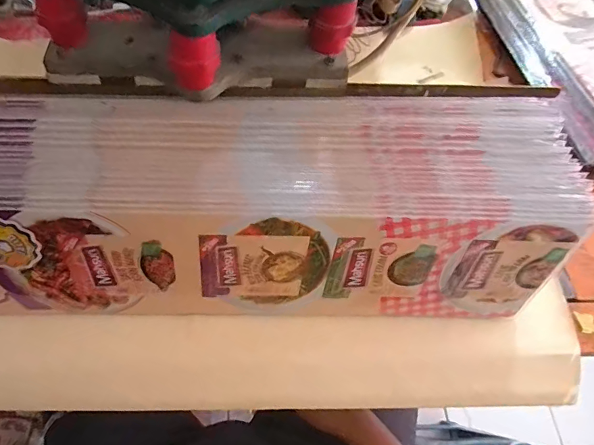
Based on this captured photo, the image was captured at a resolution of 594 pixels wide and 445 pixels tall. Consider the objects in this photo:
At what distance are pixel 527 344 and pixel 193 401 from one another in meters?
0.325

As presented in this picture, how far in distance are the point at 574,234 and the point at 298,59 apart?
0.260 metres

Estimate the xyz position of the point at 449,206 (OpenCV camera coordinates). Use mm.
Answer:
(112, -11, 323)

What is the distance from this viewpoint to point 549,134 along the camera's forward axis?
372mm

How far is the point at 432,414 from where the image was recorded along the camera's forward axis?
1161mm

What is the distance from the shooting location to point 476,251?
0.350 m

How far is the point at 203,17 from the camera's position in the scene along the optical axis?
0.919ft

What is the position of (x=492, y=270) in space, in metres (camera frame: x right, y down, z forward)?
(0.163, 0.042, 0.368)

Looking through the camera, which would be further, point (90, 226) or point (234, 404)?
point (234, 404)

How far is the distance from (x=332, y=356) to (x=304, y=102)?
23.4 centimetres

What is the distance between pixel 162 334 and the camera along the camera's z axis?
374 mm

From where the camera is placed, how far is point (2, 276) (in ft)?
1.026

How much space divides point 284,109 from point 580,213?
241 millimetres

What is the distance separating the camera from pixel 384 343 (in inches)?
15.54

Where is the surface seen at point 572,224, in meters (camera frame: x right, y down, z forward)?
(0.206, 0.003, 0.339)

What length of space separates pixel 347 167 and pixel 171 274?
0.558 ft

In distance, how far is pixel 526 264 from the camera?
1.202 ft

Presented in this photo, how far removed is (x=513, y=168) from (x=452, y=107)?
2.82 inches

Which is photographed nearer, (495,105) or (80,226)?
(80,226)

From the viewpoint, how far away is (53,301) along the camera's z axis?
33.8 centimetres

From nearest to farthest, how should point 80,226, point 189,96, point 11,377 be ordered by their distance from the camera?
point 80,226 → point 189,96 → point 11,377

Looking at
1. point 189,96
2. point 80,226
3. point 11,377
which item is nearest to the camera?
point 80,226

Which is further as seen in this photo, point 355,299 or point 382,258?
point 355,299
